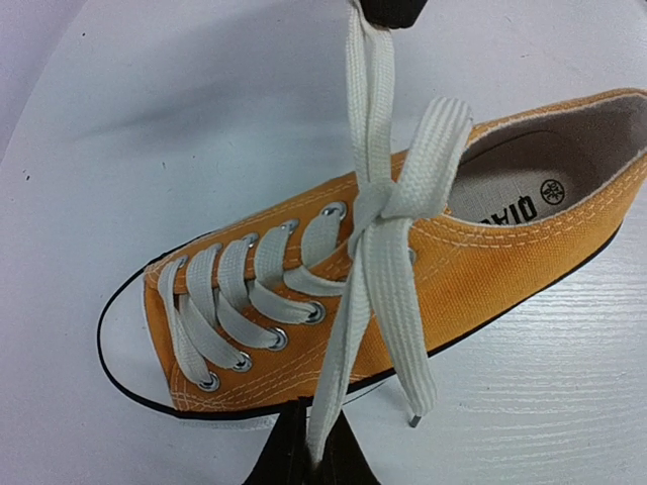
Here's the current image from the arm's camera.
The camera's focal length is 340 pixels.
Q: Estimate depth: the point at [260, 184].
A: Somewhere near 18.1 centimeters.
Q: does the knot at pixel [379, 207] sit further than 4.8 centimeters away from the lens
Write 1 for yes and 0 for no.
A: 1
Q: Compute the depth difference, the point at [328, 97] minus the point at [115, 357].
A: It's 5.9 centimeters deeper.
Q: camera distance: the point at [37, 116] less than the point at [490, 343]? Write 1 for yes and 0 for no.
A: 0
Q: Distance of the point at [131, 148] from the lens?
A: That's 22.3 centimeters.
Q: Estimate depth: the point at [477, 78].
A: 16.5 centimeters or so.
